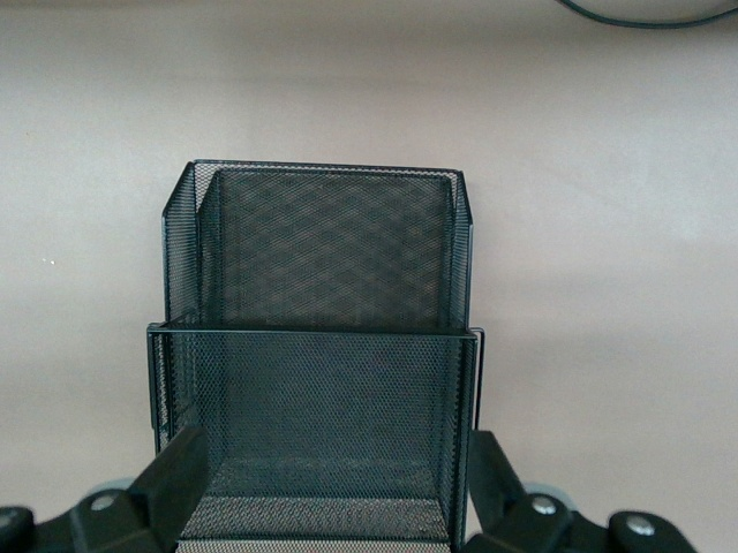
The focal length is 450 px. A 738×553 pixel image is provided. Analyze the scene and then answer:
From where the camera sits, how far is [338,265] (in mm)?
478

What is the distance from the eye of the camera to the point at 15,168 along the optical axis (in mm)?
456

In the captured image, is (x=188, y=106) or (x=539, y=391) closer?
(x=188, y=106)

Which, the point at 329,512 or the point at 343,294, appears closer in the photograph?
the point at 329,512

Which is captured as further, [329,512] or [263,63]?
[263,63]

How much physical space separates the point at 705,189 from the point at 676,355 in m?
0.186

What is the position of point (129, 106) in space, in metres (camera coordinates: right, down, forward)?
(-0.248, -0.176, 0.453)

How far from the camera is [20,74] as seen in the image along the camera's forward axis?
44.6cm

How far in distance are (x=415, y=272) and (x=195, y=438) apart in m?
0.361

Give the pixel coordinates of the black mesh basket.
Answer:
[323,345]

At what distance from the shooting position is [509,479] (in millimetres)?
116

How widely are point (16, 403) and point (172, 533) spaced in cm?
50.0

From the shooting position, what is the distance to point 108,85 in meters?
0.450

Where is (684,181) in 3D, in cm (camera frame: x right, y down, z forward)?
(33.9, -10.5, 47.9)

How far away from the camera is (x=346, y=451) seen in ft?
1.577

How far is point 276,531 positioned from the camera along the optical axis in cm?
39.3

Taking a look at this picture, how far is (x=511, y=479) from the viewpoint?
0.382 feet

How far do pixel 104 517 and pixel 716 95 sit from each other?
616mm
